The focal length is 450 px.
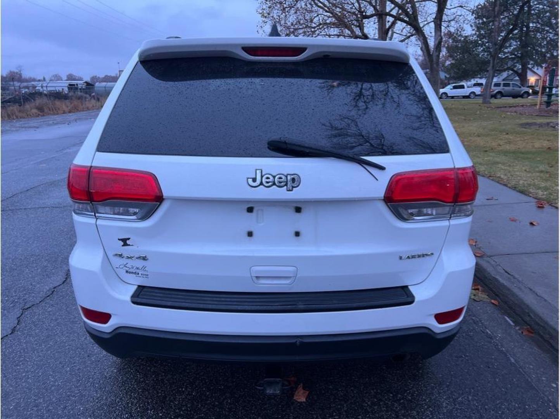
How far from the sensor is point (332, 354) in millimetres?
2164

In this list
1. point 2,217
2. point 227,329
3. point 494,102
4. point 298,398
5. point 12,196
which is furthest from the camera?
point 494,102

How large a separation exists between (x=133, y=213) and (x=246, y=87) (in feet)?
2.75

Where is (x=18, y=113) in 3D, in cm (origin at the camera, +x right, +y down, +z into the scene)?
(-1726, -634, 2942)

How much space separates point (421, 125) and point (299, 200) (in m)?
0.77

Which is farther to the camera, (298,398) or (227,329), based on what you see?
(298,398)

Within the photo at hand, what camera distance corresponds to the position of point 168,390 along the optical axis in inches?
109

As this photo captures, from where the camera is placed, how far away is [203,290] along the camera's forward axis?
2137 millimetres

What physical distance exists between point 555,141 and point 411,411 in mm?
12190

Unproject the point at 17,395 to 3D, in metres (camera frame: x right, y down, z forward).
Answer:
(-1.60, 1.14, 2.72)

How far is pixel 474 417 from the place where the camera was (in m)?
2.54

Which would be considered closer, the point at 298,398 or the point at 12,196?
the point at 298,398

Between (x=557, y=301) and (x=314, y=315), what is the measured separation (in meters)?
2.58

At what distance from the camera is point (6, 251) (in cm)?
514

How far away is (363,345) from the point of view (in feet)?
7.07

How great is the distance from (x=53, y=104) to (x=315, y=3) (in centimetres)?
2208

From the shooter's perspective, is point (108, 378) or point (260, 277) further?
point (108, 378)

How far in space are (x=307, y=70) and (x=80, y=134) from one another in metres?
17.8

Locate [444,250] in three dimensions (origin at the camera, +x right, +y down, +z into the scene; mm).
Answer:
(817, 203, 2209)

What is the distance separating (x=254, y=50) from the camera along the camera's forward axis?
7.47ft

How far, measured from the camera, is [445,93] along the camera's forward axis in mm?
57094

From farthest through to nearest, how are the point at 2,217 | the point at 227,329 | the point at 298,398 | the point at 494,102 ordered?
the point at 494,102 > the point at 2,217 > the point at 298,398 > the point at 227,329

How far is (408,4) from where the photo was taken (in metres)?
26.2
